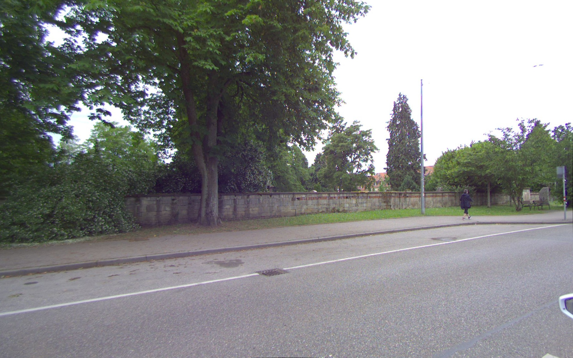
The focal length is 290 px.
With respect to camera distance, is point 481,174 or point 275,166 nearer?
point 481,174

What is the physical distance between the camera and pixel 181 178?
14.3m

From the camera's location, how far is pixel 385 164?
5710 centimetres

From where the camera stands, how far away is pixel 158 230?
10550 mm

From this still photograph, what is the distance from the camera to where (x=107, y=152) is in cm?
5058

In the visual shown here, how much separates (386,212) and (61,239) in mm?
15220

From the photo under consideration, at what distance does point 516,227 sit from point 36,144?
23.3 meters

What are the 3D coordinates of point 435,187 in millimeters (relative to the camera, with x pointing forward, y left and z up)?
(29406, -14703, -586)

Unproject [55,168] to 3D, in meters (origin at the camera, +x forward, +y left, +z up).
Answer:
(10.56, 8.39, 0.43)

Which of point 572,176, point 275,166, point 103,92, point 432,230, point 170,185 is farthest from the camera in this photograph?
point 275,166

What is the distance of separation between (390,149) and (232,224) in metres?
49.9

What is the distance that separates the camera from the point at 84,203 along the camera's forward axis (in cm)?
955

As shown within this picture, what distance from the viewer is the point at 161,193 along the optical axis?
13.1 meters

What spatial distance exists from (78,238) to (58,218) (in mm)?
1033

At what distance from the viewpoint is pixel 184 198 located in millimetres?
13640

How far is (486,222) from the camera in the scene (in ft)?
48.3

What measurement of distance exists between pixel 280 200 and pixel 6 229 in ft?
35.8

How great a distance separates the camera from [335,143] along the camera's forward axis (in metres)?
53.8

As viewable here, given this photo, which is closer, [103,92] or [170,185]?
[103,92]

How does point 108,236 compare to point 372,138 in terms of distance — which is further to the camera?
point 372,138

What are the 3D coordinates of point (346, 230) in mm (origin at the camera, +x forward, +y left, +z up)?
(11104, -2166, -1783)

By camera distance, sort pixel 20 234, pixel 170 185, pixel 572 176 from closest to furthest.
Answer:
pixel 20 234
pixel 170 185
pixel 572 176

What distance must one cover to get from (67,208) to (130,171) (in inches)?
190
